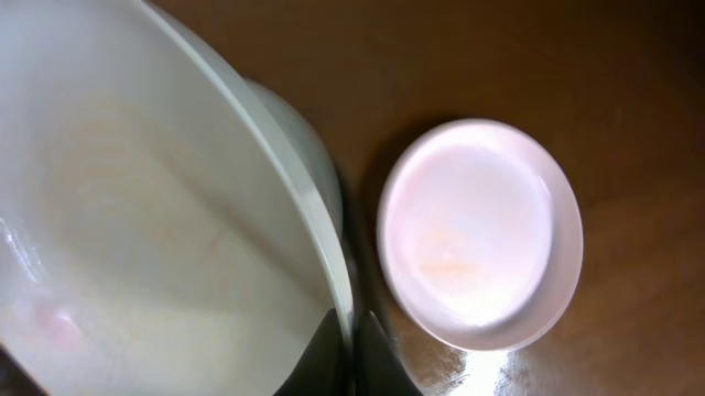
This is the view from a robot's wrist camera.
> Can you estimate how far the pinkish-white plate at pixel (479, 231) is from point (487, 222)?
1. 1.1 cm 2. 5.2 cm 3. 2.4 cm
1
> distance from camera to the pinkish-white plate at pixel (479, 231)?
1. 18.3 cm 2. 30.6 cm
2
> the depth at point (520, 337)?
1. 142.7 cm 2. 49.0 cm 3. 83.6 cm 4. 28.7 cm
4
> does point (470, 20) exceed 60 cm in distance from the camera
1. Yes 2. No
2
